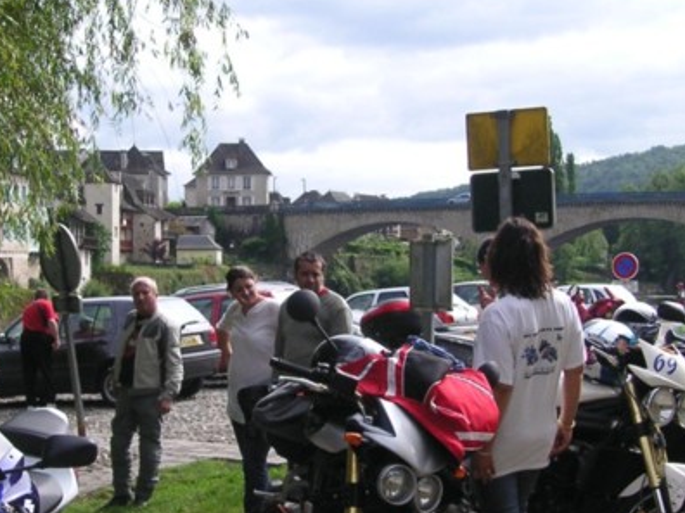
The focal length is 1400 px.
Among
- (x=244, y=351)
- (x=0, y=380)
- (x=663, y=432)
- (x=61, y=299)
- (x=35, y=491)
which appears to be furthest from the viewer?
(x=0, y=380)

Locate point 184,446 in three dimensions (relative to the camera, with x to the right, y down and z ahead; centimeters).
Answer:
(-163, 196, 1429)

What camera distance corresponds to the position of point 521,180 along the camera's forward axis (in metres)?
10.2

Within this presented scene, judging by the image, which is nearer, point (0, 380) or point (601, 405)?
point (601, 405)

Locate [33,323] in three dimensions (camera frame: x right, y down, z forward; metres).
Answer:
(-4.26, 0.93, 19.08)

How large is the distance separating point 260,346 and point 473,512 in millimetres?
2987

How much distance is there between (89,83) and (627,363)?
20.2 feet

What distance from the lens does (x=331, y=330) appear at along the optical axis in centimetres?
894

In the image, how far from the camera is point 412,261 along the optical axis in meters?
9.55

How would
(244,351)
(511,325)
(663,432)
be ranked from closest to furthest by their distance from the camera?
(511,325) < (663,432) < (244,351)

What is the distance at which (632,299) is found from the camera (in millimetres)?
9600

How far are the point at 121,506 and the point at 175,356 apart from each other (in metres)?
1.21

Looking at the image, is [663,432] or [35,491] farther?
[663,432]

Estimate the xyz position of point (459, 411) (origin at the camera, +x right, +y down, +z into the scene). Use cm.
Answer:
(44, 59, 534)

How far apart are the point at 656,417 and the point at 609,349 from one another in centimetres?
45

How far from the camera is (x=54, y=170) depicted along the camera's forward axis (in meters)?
10.8

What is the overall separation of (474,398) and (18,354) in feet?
55.1

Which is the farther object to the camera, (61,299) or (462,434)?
(61,299)

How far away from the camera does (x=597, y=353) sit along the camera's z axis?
6941 millimetres

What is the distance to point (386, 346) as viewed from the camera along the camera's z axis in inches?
237

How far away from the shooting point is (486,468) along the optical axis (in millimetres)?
5867

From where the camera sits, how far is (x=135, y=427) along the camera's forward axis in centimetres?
1054

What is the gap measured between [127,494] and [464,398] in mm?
5524
